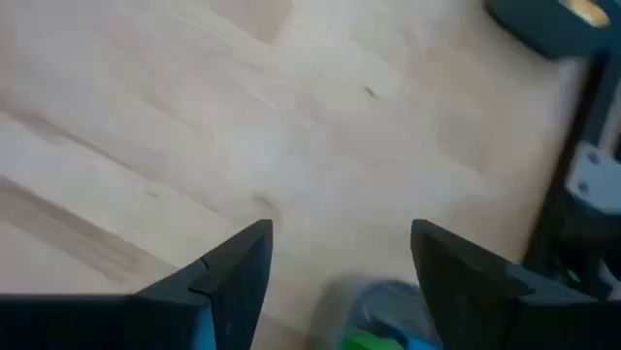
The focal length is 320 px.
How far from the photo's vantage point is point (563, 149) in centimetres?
30.6

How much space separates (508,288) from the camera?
0.199ft

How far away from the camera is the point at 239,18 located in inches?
10.40

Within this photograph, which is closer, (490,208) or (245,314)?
(245,314)

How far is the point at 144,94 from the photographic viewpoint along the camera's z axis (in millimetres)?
241

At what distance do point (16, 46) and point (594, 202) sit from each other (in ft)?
1.441

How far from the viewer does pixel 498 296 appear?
62 millimetres

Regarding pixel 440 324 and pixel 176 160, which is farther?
pixel 176 160

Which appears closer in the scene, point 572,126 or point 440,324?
point 440,324

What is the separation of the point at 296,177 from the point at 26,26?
230 mm

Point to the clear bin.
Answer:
(374, 311)

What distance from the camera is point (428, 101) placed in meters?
0.289

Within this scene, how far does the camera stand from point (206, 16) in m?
0.259

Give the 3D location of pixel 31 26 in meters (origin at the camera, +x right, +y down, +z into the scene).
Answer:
(-0.209, -0.111, 0.232)

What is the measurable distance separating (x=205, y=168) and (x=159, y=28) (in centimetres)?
12.0

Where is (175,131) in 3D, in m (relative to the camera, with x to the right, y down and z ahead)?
(-0.106, -0.034, 0.242)

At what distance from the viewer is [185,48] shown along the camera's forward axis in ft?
0.826

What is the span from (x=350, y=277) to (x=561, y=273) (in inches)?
7.21
